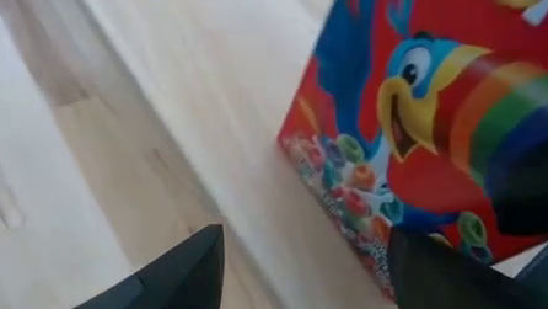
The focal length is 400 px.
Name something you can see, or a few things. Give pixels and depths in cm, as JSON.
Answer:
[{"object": "shelf-edge box", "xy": [489, 111], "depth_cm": 7.6}]

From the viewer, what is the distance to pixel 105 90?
0.325 meters

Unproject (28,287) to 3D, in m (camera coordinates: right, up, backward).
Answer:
(-0.150, -0.081, -0.236)

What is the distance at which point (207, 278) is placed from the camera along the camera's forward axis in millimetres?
84

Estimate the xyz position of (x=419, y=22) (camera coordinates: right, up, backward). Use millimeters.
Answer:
(29, 26, -81)

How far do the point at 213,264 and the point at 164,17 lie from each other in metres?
0.122

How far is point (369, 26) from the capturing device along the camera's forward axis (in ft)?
0.301

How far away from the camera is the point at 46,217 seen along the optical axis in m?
0.261

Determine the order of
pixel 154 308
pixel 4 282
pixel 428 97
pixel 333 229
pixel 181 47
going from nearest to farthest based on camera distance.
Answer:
1. pixel 154 308
2. pixel 428 97
3. pixel 333 229
4. pixel 181 47
5. pixel 4 282

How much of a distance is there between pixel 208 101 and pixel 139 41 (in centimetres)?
4.0

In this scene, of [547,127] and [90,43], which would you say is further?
[90,43]

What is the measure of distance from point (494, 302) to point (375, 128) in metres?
0.050

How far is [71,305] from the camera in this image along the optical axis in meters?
0.236

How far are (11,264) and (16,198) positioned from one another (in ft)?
0.149

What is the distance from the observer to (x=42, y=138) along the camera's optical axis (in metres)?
0.291

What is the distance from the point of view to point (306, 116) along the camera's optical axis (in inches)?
4.98

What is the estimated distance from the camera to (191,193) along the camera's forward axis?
0.960ft

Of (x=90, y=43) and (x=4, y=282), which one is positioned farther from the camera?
(x=90, y=43)
